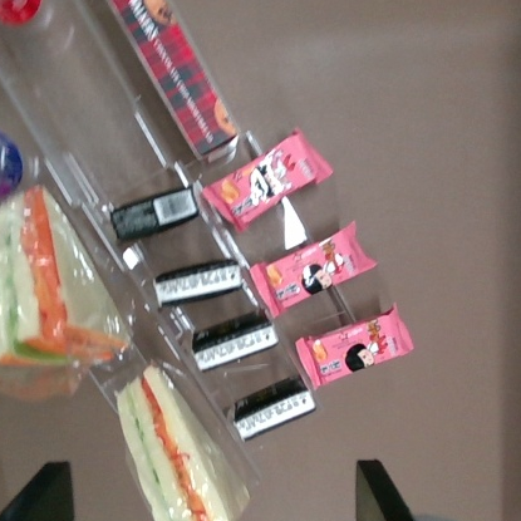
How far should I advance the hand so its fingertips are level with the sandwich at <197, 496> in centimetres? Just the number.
17.0

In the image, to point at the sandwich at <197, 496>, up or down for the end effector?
down

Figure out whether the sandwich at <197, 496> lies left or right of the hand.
left

